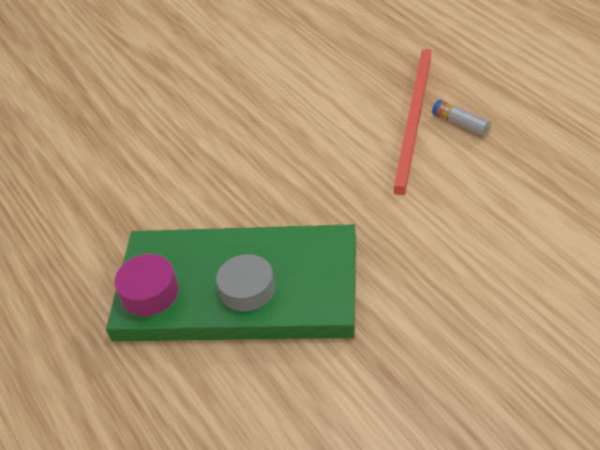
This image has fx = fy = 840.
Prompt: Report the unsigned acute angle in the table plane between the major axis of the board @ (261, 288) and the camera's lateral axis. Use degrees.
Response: 3 degrees.

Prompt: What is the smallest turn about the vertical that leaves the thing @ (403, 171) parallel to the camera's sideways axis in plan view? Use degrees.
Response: 77 degrees.

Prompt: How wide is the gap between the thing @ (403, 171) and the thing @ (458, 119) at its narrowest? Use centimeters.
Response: 1.0 cm.

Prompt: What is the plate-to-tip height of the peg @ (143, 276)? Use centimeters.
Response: 1.8 cm.

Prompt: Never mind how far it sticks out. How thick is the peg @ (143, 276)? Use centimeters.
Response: 4.1 cm.

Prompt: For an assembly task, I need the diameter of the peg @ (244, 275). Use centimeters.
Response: 3.9 cm.

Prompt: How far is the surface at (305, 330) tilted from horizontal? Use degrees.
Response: 89 degrees.

